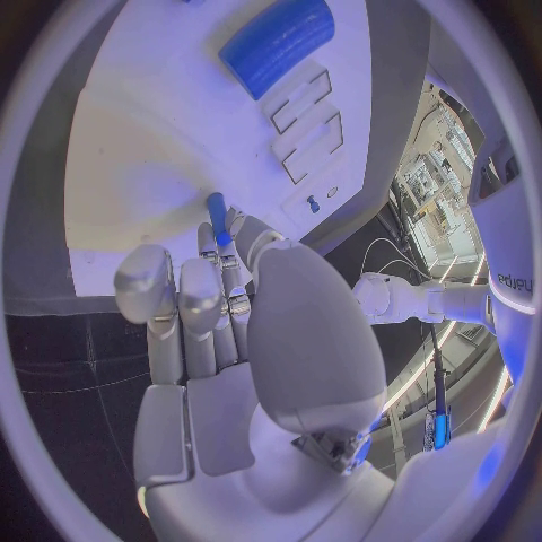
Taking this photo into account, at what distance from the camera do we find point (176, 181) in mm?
105

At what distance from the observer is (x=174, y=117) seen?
0.226 feet

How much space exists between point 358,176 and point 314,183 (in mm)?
128

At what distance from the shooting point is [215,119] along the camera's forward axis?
8.4 centimetres

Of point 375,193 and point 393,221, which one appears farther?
point 393,221

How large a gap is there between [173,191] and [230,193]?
59 mm

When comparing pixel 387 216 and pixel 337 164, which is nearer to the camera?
pixel 337 164

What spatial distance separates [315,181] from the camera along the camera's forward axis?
195 millimetres

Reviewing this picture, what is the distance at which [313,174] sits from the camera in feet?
0.595

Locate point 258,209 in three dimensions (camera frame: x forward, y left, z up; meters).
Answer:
(0.194, 0.009, 0.064)

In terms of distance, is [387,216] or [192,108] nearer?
[192,108]

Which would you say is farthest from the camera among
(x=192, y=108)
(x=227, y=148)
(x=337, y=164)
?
(x=337, y=164)

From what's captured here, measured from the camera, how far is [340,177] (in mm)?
216

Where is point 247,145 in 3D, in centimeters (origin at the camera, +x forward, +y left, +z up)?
(11.4, 1.5, 8.7)

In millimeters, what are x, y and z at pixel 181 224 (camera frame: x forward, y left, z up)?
(143, 88, 39)

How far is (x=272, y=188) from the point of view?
0.174 metres

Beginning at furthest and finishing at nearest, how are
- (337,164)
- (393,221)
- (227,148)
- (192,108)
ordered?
1. (393,221)
2. (337,164)
3. (227,148)
4. (192,108)

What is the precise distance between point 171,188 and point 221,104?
6.7cm

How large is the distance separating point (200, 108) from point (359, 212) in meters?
0.513

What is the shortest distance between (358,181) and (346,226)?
0.237 metres

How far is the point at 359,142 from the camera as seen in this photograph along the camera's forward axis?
6.49 inches

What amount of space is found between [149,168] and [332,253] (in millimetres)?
747

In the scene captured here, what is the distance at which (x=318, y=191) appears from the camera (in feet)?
0.718
